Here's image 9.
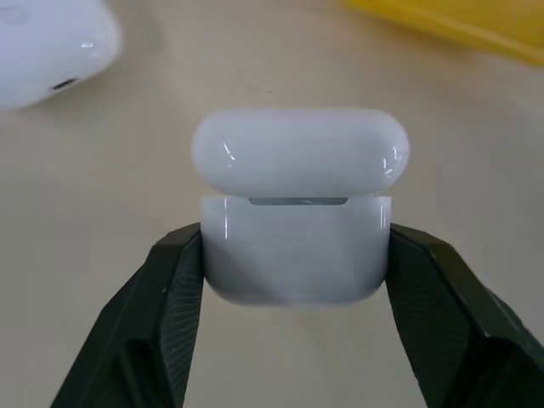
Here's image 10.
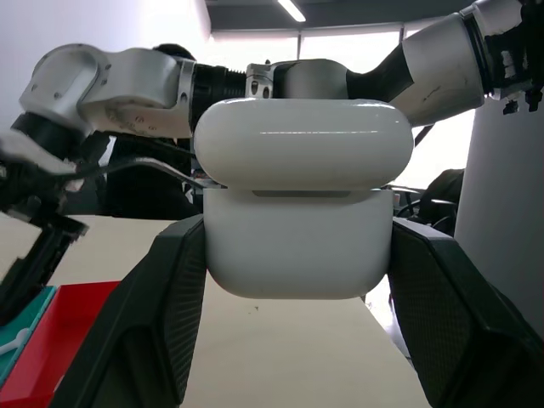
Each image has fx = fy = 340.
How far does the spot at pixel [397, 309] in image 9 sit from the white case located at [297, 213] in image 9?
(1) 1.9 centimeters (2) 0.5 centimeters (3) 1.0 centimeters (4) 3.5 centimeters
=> 4
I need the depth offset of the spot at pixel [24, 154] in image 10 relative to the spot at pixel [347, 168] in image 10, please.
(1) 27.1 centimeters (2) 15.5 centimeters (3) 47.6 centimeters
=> 2
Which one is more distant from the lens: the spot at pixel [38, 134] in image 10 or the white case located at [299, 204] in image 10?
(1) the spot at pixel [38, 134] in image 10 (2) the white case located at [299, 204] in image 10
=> 1
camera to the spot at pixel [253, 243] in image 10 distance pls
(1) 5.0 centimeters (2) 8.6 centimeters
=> 2
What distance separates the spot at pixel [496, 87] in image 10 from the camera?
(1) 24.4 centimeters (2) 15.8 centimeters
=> 1
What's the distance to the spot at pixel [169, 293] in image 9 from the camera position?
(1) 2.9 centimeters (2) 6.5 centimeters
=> 2
